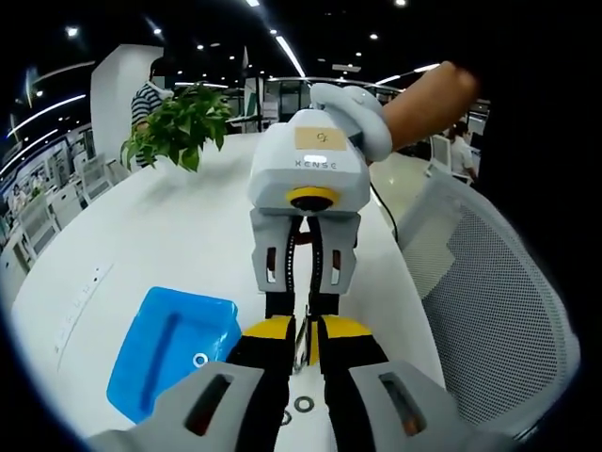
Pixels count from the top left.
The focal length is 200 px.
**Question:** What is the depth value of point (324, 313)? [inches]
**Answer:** Approximately 5.6 inches.

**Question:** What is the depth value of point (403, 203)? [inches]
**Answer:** Approximately 90.9 inches.

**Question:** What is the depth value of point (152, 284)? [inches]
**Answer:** Approximately 9.7 inches.

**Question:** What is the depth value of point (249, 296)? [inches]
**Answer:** Approximately 10.0 inches.

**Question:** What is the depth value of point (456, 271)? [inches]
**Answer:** Approximately 9.7 inches.

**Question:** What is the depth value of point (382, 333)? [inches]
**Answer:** Approximately 8.2 inches.

